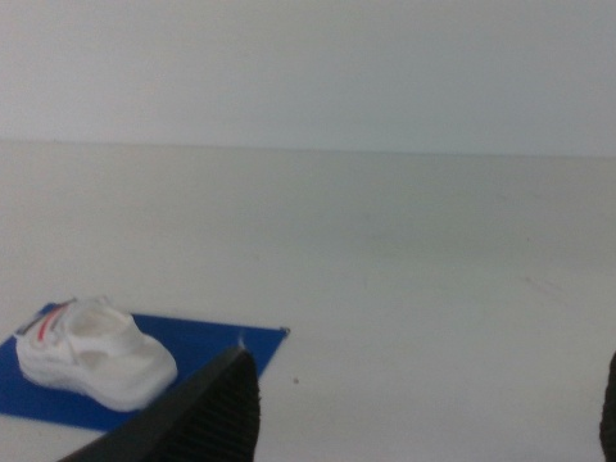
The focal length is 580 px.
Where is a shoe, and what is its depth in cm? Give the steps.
Pixel: (86, 353)
Opposite edges: (83, 393), (111, 309)
Span in pixels = √((111 - 83)² + (393 - 309)²) = 89 px
Real span ≈ 5.2 cm
Distance from the camera = focal length · real span / span in pixels = 580 · 5.2 / 89 = 33.9 cm
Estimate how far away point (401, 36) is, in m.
0.59
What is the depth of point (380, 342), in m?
0.39
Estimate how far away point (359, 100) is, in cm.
63.3
